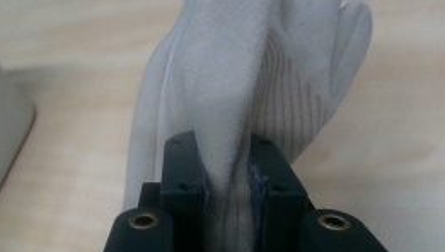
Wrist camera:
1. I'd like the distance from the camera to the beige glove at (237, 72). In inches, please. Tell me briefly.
About 3.9 in from the camera.
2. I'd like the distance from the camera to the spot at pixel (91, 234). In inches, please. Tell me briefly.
About 8.8 in from the camera.
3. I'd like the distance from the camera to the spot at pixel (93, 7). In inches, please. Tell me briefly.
About 15.4 in from the camera.
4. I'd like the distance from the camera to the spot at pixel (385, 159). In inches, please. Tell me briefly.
About 8.3 in from the camera.
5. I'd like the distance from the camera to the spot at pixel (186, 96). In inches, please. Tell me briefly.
About 4.2 in from the camera.
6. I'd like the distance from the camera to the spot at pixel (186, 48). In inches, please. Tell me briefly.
About 4.4 in from the camera.
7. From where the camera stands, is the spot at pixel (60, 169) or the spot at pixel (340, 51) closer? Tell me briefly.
The spot at pixel (340, 51) is closest.
